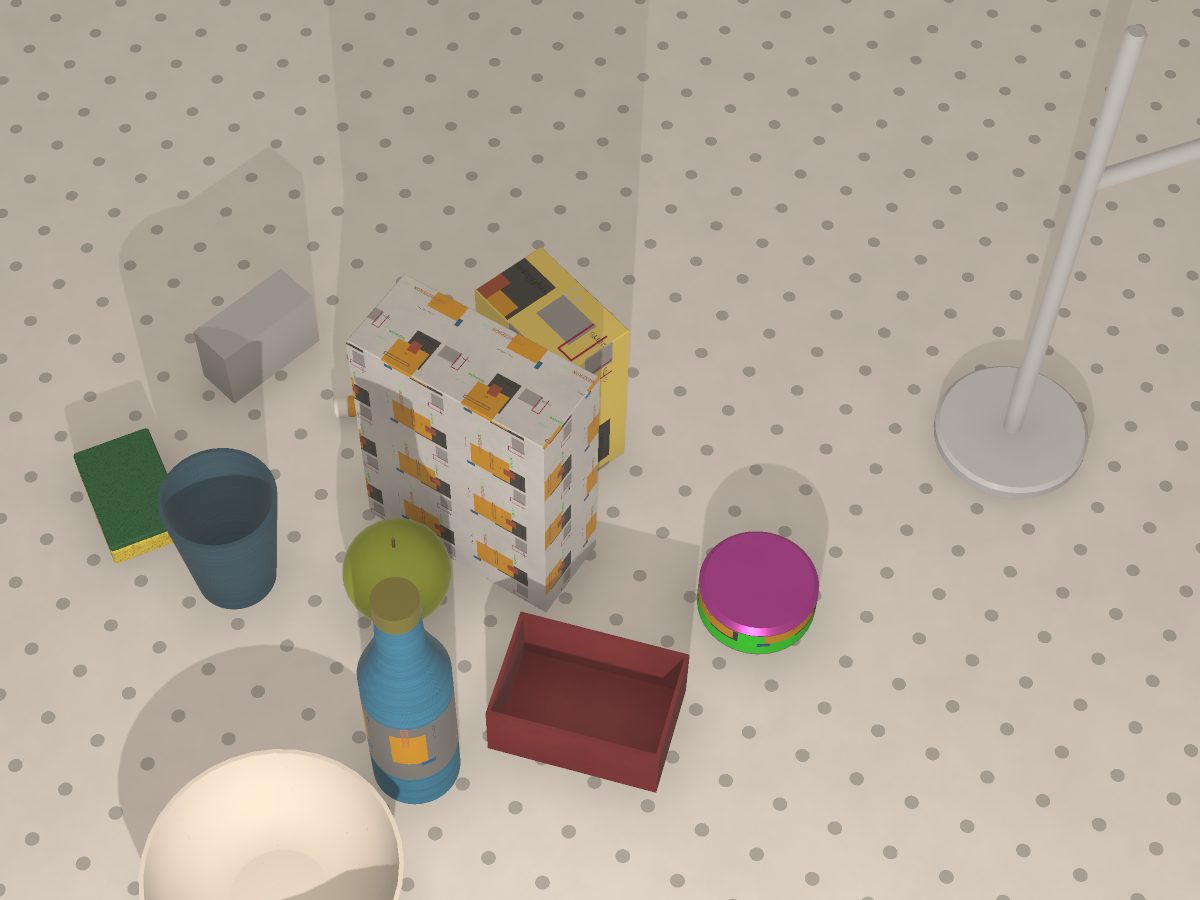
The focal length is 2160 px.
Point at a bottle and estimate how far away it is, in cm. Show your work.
Position in the image: (407, 699)
Opposite edges: (360, 695), (453, 685)
Size in pixels = sqrt((453 - 360)^2 + (695 - 685)^2) = 94 px
Real size: about 5.8 cm
Depth = focal length * real size / size in pixels = 2160 * 5.8 / 94 = 133.3 cm
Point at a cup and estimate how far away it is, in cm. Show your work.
Position in the image: (221, 515)
Opposite edges: (217, 448), (217, 605)
Size in pixels = 605 - 448 = 157 px
Real size: about 11.6 cm
Depth = focal length * real size / size in pixels = 2160 * 11.6 / 157 = 159.6 cm
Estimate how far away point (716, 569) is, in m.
1.52
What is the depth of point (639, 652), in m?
1.48
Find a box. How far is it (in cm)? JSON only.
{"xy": [478, 439], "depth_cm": 140.4}
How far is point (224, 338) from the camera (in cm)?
160.1
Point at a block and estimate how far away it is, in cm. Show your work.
Position in the image: (257, 335)
Opposite edges: (204, 374), (311, 295)
Size in pixels = sqrt((311 - 204)^2 + (374 - 295)^2) = 133 px
Real size: about 10.2 cm
Depth = focal length * real size / size in pixels = 2160 * 10.2 / 133 = 165.7 cm
